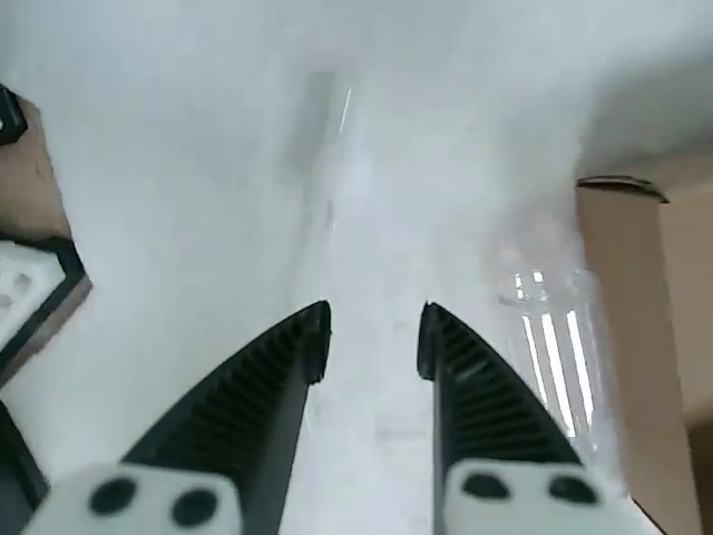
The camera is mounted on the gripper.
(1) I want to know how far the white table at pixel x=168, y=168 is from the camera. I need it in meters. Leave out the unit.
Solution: 0.195
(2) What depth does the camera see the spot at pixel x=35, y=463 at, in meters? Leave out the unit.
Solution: 0.213
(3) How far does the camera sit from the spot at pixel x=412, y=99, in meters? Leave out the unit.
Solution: 0.199
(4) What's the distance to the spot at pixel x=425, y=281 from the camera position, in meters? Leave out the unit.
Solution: 0.211
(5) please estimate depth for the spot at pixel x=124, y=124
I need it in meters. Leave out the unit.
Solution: 0.192
